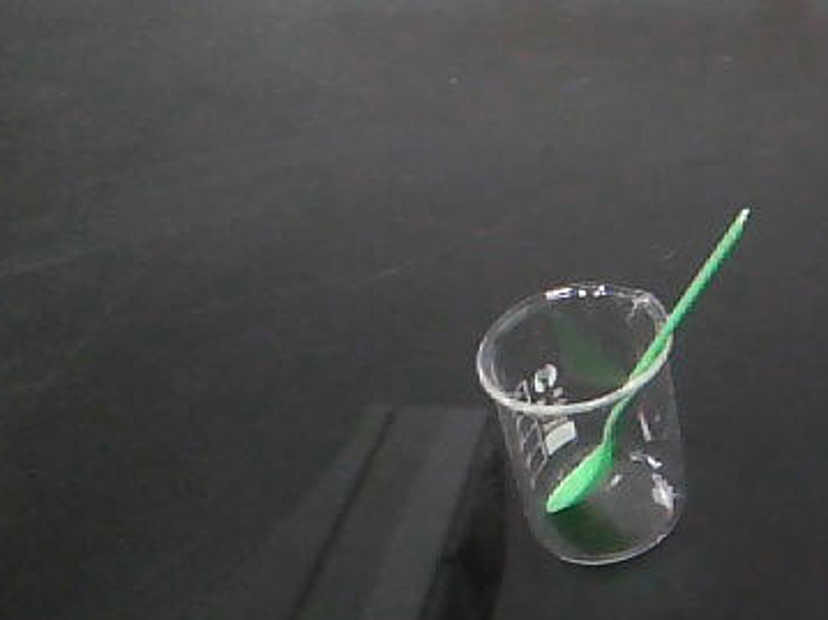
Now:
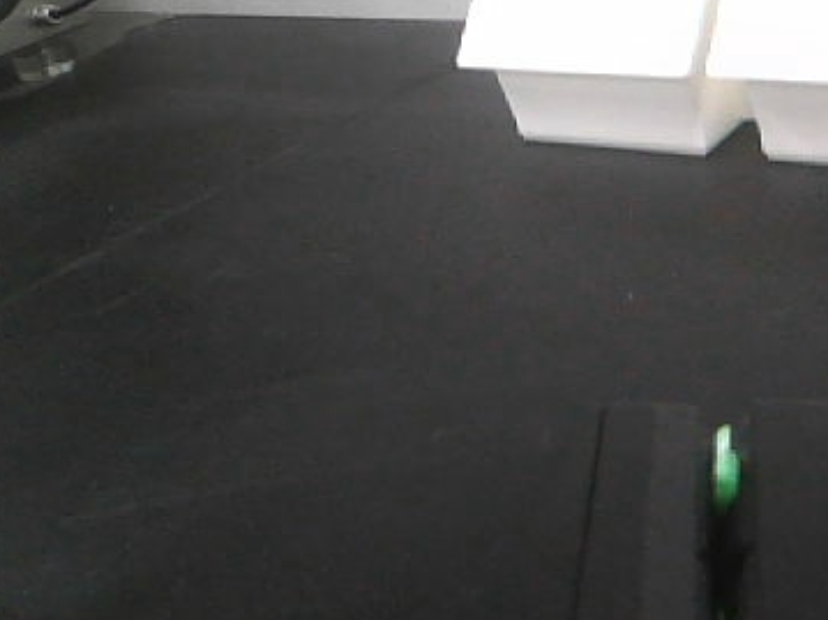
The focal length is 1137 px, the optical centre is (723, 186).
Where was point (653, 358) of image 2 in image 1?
[488, 121]
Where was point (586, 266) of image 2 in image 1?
[408, 64]
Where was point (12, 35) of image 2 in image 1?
out of view
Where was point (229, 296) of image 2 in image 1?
[61, 115]
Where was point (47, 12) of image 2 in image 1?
out of view
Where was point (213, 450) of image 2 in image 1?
[104, 223]
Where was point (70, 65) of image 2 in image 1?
out of view
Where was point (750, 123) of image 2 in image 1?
out of view
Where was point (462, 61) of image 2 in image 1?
out of view
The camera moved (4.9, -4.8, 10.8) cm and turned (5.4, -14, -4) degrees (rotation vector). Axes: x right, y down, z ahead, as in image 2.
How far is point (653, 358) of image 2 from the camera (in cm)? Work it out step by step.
In image 1: (488, 121)
Lens distortion: small
Without the rotation = (488, 121) rotated by (-5.4, 14, 4) degrees = (770, 223)
Disparity in y = 223 − 358 = -135 px
Pixels from centre = 223 − 186 = 37 px
Depth = (focal length × move down − pixels from centre × move ahead) / disparity = (1137 × (-4.8) − 37 × 10.8) / (-135) = (-5457.6 − 399.6) / (-135) = -5857.2 / (-135) = 43.4 cm
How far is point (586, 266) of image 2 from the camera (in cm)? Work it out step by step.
In image 1: (408, 64)
Lens distortion: small
Without the rotation = (408, 64) rotated by (-5.4, 14, 4) degrees = (700, 163)
Disparity in x = 700 − 586 = 114 px
Pixels from centre = 700 − 723 = -23 px
Depth = (focal length × move right − pixels from centre × move ahead) / disparity = (1137 × 4.9 − (-23) × 10.8) / 114 = (5571.3 − (-248.4)) / 114 = 5819.7 / 114 = 51.0 cm
